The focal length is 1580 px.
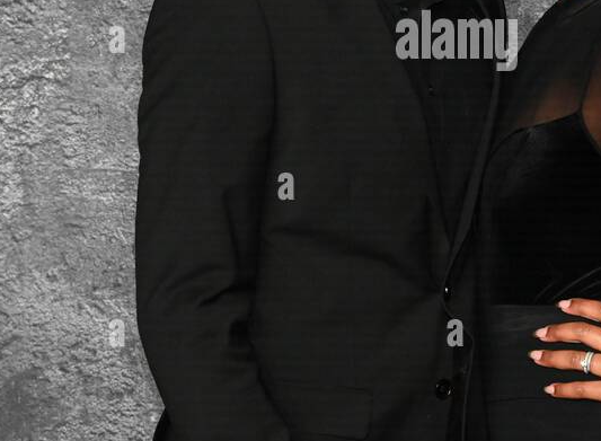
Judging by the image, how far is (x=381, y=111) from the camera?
8.39 feet

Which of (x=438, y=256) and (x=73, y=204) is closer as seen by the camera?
(x=438, y=256)

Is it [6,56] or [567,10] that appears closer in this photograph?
[567,10]

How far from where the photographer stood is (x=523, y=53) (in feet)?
8.73

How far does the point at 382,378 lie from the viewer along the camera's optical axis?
261cm

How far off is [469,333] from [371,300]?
18 cm

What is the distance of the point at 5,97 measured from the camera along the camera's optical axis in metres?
3.23

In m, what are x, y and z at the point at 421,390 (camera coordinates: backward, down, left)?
(-2.63, 0.28, -0.20)

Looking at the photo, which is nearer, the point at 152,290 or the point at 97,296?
the point at 152,290

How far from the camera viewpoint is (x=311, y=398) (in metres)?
2.62

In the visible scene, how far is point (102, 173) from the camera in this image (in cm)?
323

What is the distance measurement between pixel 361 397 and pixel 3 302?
0.98 m

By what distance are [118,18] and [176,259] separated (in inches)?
33.3

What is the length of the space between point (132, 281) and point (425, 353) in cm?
84

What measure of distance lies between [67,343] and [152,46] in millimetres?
947

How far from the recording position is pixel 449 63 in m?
2.66

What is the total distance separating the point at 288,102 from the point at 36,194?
2.92 feet

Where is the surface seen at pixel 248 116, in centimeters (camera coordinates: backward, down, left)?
(-250, -16, 8)

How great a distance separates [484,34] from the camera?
8.93 feet

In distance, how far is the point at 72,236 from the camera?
128 inches

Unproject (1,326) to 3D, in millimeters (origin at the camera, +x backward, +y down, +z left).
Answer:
(-3301, 211, 600)
